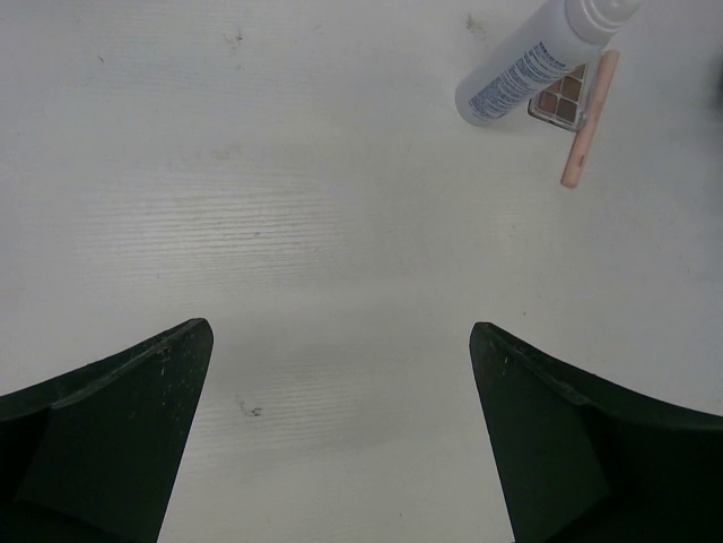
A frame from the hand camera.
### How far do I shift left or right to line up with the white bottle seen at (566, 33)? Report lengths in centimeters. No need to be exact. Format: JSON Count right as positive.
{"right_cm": 12}

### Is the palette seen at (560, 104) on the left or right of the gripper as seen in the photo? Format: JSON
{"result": "right"}

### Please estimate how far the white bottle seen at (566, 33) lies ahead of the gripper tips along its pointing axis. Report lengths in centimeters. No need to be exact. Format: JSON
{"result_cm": 18}

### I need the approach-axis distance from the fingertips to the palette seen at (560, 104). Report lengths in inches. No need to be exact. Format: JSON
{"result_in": 11}

